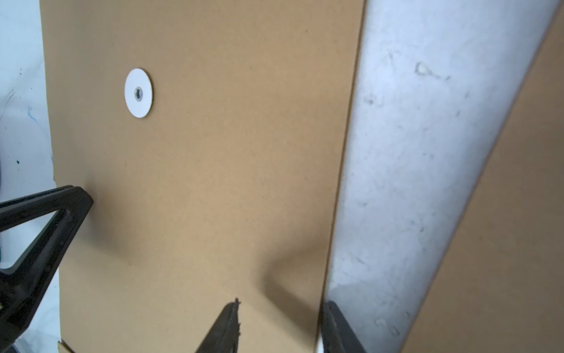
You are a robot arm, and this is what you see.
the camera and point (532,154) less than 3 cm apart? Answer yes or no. No
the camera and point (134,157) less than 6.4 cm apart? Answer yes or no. No
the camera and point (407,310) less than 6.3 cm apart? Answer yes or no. No
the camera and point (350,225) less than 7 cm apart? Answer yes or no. No
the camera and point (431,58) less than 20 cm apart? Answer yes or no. Yes
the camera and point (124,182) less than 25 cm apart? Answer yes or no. Yes
